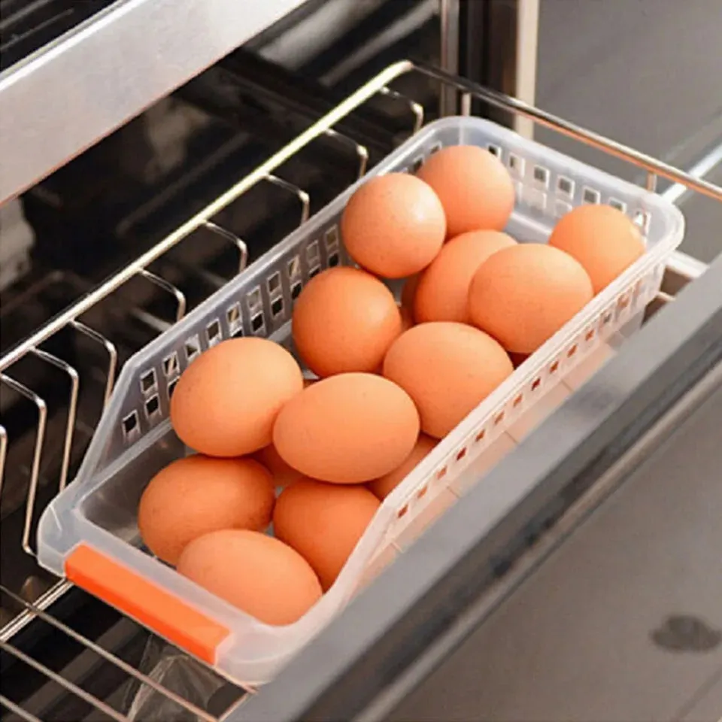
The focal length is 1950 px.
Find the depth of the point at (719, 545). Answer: 69.6 cm
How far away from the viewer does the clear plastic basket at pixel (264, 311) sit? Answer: 85.6 cm
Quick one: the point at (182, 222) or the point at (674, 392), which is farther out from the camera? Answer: the point at (182, 222)
